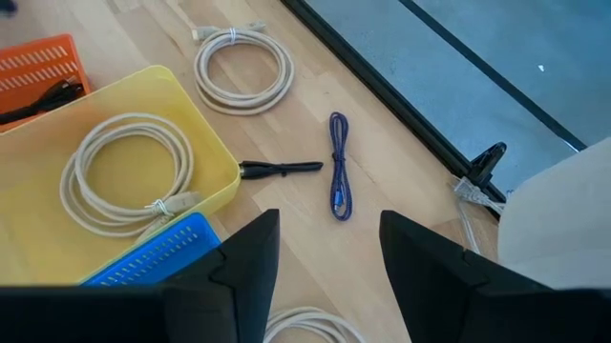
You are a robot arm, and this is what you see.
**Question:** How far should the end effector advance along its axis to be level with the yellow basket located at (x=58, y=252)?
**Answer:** 192 millimetres

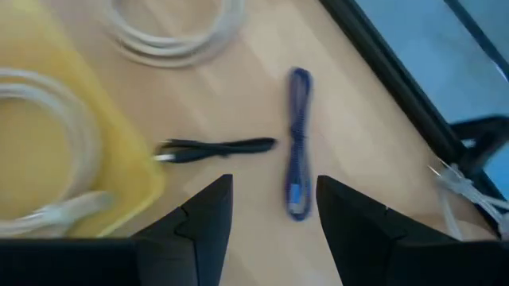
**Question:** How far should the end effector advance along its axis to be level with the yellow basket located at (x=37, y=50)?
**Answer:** 162 millimetres

